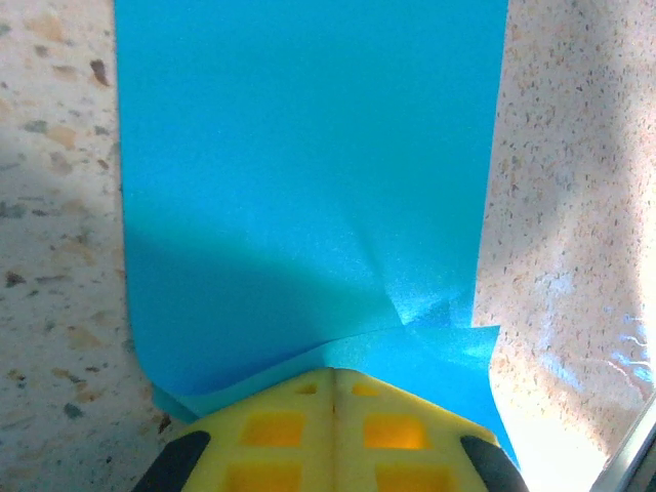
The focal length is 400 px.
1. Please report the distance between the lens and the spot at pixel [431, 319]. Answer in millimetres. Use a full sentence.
Seen from the camera, the spot at pixel [431, 319] lies at a depth of 116 mm.
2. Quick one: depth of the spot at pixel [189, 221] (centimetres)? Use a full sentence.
Looking through the camera, the spot at pixel [189, 221] is about 7.1 cm away.
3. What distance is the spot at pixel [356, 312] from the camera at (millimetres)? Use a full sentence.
Looking through the camera, the spot at pixel [356, 312] is about 97 mm away.
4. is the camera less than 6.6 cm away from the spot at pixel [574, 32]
no
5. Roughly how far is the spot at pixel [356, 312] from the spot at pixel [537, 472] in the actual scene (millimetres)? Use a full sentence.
From the spot at pixel [356, 312] to the spot at pixel [537, 472] it is 150 mm.
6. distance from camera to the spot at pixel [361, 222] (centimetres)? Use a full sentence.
The depth of the spot at pixel [361, 222] is 9.5 cm.
